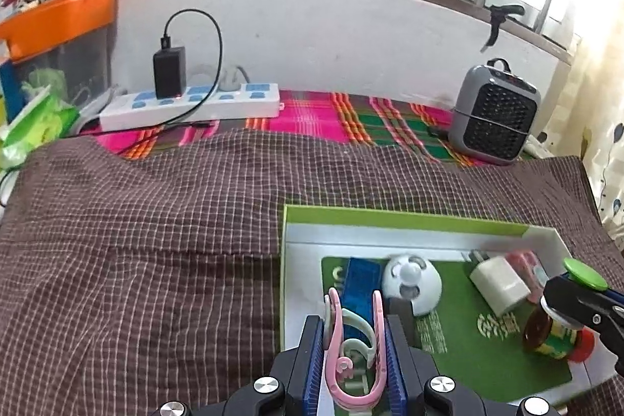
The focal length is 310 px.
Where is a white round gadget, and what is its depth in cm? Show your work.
Position in the image: (411, 278)
Edge pixels: (385, 266), (439, 298)
Apparent span = sqrt((439 - 385)^2 + (298 - 266)^2) = 63 px
True span: about 4.1 cm
Distance from the camera = focal length * true span / apparent span = 310 * 4.1 / 63 = 20.2 cm
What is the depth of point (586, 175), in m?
0.375
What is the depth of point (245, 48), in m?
0.435
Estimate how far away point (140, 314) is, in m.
0.156
